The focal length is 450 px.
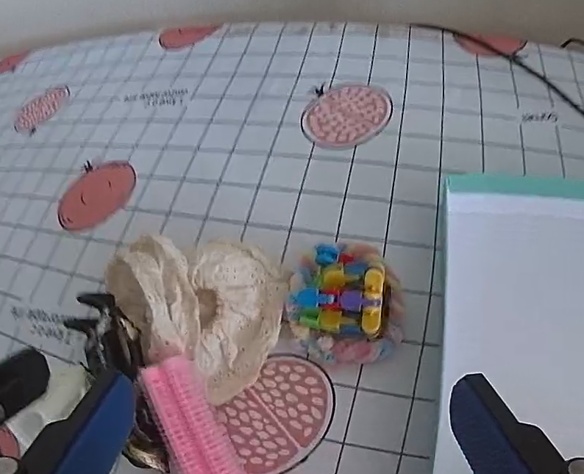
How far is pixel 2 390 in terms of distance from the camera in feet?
0.38

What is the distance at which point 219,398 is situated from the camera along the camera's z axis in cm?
21.9

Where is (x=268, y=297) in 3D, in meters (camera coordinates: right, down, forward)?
(-0.013, 0.033, 0.242)

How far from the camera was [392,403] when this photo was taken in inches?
8.36

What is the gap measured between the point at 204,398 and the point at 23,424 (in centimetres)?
14.7

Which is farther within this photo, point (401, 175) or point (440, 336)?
point (401, 175)

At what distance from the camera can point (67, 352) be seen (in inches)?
10.22

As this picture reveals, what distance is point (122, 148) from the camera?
35.0 cm

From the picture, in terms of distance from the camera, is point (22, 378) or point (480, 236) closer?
point (22, 378)

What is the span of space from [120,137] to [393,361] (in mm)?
282

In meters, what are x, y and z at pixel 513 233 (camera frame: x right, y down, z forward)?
(0.130, -0.003, 0.243)

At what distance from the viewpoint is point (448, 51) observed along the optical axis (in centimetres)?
34.3

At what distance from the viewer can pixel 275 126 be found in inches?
12.94

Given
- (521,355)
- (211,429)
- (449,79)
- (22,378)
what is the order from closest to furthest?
(22,378) < (211,429) < (521,355) < (449,79)

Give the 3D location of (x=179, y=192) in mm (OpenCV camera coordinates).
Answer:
(-79, -32, 312)

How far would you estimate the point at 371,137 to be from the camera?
0.31 metres

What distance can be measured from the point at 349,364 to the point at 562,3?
40.2cm

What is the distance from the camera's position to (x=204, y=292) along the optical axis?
0.782ft

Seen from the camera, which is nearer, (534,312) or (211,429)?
(211,429)

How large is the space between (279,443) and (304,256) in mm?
99

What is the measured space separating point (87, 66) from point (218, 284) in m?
0.35

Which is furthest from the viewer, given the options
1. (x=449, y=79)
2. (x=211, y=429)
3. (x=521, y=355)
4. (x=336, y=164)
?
(x=449, y=79)

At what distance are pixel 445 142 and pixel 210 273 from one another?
18.0cm
